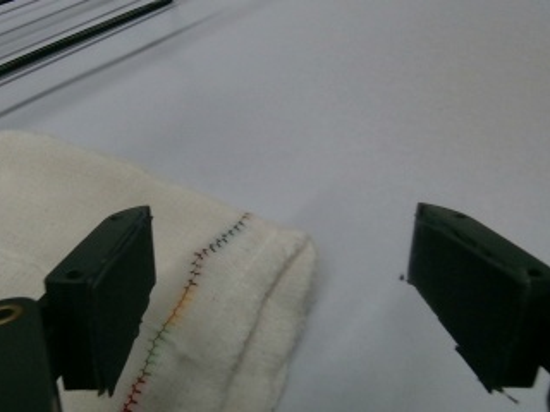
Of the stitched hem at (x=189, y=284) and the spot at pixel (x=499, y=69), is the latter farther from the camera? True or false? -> True
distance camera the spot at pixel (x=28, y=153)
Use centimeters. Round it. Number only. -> 15
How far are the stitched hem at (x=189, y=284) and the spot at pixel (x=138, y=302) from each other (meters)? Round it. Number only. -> 0.04
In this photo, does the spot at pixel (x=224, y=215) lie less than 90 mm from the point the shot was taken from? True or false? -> False
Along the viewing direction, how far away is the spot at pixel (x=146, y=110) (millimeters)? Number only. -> 175
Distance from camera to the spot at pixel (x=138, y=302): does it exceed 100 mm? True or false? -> False
